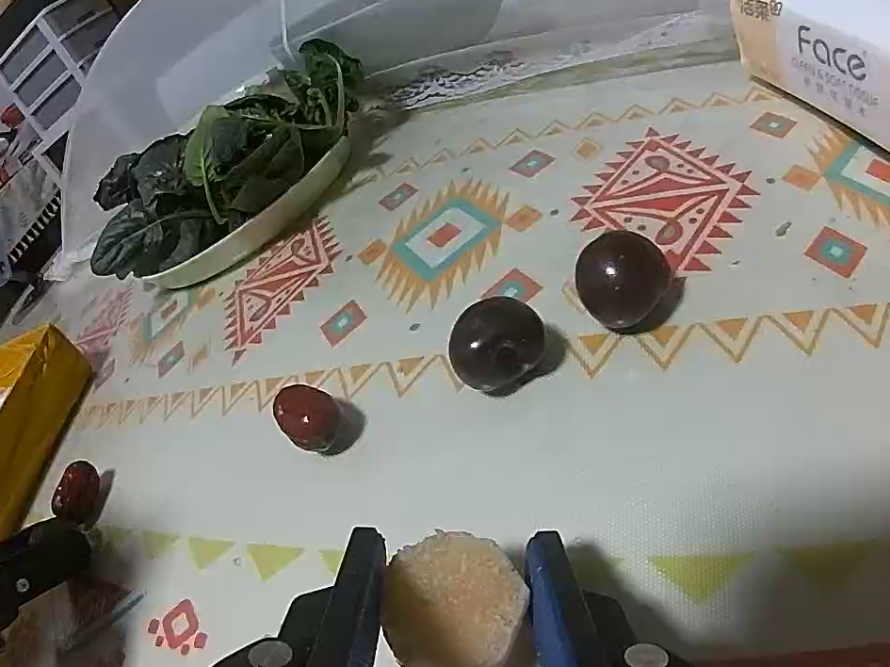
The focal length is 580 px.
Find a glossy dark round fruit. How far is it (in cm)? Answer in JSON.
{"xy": [496, 343], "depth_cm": 15.9}
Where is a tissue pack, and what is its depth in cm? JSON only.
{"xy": [863, 15], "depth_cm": 13.5}
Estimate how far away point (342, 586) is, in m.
0.10
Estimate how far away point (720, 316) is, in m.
0.16
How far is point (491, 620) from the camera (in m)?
0.11
